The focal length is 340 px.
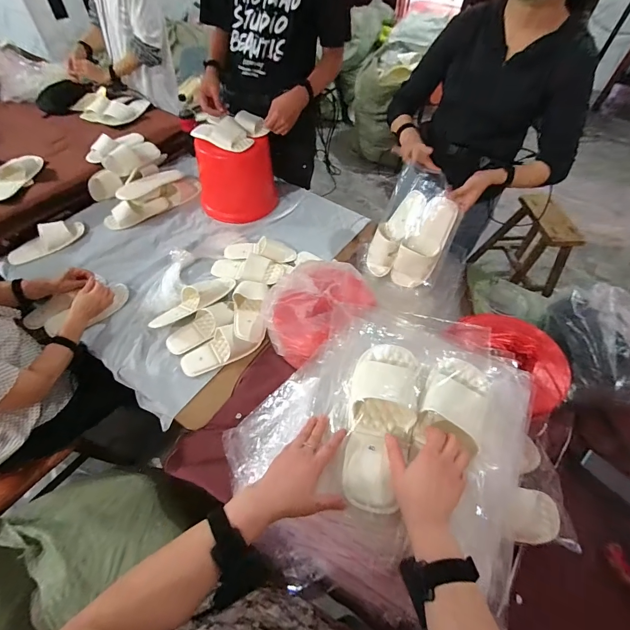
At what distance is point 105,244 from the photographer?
1.246 metres

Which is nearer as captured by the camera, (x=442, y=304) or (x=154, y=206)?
(x=442, y=304)

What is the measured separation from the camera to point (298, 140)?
1.442 metres

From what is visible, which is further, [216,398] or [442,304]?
[442,304]

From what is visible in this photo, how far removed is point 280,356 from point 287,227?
1.995 ft

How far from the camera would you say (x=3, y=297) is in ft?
3.239

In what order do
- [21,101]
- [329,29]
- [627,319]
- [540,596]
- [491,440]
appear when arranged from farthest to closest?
[21,101] > [329,29] > [627,319] > [540,596] > [491,440]

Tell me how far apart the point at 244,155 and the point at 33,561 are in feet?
4.087

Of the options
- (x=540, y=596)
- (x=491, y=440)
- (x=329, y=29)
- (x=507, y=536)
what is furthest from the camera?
(x=329, y=29)

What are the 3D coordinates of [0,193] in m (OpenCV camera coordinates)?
(-1.112, -0.430, 1.148)

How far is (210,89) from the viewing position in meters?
1.184

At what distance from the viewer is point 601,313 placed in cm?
98.3

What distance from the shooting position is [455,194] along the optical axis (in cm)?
103.2

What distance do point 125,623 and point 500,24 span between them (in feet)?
4.536

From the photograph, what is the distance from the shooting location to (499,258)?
2.376 meters

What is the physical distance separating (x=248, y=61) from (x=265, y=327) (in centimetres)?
95.2

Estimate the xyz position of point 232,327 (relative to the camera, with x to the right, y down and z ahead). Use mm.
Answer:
(-241, 35, 971)

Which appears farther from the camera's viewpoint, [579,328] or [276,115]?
[276,115]

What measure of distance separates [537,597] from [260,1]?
75.36 inches

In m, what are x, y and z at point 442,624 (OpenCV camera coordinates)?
(0.138, 0.338, 0.378)

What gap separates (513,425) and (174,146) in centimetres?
171.5

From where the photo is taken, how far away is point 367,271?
1224mm

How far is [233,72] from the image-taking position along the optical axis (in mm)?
1290
